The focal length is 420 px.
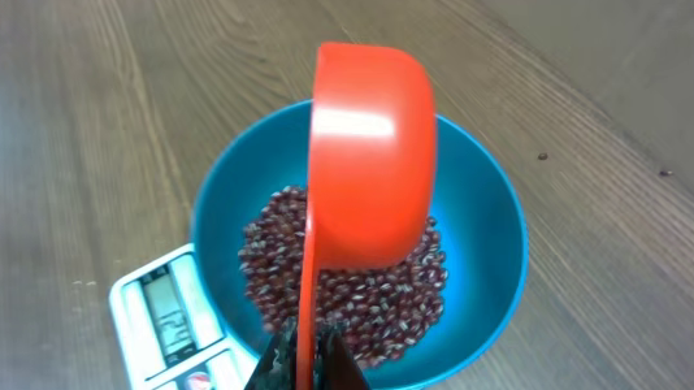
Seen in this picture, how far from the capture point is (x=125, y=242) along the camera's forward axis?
12.18 inches

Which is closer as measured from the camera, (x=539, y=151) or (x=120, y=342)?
(x=120, y=342)

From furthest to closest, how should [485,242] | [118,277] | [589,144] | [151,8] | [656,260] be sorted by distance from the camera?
1. [151,8]
2. [589,144]
3. [656,260]
4. [118,277]
5. [485,242]

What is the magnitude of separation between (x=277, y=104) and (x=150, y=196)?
0.14 metres

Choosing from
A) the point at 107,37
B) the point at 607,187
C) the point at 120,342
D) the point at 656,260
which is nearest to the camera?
the point at 120,342

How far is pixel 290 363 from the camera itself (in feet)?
0.24

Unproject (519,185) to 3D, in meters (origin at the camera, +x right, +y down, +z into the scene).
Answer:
(0.139, -0.008, 0.353)

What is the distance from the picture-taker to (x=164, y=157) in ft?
1.16

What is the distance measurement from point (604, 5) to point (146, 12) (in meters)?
0.45

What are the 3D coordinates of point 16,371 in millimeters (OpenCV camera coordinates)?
(-216, 115, 258)

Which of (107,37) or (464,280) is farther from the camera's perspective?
(107,37)

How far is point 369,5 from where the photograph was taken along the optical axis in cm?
47.5

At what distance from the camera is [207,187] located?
0.22 meters

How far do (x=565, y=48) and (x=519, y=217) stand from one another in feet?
0.91

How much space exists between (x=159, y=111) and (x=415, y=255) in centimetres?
27.2

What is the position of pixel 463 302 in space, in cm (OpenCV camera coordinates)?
(6.4, 6.0, 24.0)

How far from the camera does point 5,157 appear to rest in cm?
34.6

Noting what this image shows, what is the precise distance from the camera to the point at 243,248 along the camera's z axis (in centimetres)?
24.9

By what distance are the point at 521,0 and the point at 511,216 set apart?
313 mm

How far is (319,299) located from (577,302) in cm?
18.7

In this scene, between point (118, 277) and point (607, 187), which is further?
point (607, 187)

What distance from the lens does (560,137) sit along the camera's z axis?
0.38m

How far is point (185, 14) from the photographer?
1.498 ft
